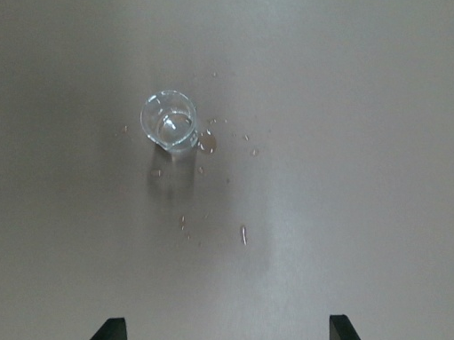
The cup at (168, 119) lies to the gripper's left.
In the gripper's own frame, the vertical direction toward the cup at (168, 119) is up.
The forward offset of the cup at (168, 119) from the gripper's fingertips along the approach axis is 226 millimetres.
